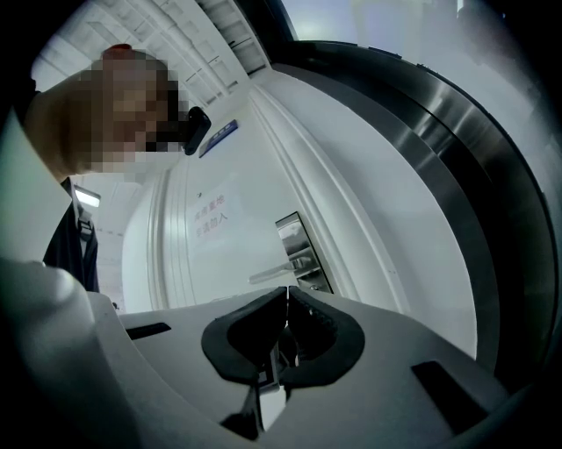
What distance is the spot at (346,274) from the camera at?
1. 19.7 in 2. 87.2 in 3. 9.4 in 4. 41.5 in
3. 9.4 in
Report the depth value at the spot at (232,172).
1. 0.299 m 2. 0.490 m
2. 0.490 m
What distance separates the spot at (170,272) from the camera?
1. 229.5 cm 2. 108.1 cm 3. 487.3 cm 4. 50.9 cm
4. 50.9 cm
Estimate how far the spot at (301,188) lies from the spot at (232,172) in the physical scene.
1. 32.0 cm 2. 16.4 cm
1. 32.0 cm
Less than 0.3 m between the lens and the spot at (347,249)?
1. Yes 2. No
1. Yes
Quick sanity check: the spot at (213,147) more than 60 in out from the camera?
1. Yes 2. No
2. No
